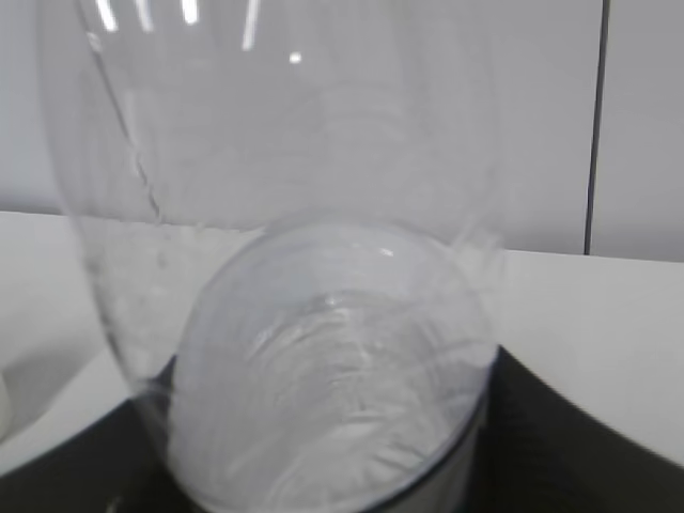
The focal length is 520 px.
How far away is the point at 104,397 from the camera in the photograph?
347 mm

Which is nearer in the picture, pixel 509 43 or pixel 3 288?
pixel 509 43

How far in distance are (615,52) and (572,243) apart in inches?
5.46

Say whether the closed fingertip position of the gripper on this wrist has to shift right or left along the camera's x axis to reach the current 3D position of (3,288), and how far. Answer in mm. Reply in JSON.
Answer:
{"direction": "left", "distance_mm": 317}

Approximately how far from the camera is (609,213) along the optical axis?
37.4cm

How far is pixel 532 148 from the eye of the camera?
368mm

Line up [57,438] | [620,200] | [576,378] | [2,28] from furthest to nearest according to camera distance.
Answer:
[2,28] > [620,200] > [57,438] > [576,378]

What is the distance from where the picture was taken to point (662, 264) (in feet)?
1.15

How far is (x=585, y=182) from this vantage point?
1.203ft

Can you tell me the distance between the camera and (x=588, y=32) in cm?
31.6

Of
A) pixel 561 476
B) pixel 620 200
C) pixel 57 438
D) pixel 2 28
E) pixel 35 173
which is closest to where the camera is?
pixel 561 476

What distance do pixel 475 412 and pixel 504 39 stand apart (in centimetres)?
29.8

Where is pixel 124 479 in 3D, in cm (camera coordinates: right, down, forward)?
(-2.7, 3.0, 6.4)

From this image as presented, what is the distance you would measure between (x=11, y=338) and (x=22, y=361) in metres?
0.04

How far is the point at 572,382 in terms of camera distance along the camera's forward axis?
11.29 inches

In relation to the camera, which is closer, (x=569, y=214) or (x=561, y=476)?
(x=561, y=476)

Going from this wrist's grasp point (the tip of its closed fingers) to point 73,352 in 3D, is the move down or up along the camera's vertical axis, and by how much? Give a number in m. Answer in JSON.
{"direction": "down", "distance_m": 0.060}

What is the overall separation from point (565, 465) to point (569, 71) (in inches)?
12.53

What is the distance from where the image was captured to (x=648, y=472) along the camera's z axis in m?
0.06

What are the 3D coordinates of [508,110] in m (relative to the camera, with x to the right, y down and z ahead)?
(0.112, -0.087, 0.360)

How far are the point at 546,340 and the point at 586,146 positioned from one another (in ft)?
0.44

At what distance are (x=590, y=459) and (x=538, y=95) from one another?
0.32 metres

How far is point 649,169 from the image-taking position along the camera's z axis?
34.8 cm

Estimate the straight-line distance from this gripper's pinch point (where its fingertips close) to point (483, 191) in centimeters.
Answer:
30.3

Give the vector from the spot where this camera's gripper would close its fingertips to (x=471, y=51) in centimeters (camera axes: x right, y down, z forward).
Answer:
(8.7, -15.0, 23.2)

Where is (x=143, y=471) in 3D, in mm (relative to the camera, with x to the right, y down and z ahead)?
(-26, 30, 67)

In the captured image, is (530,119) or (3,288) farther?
(3,288)
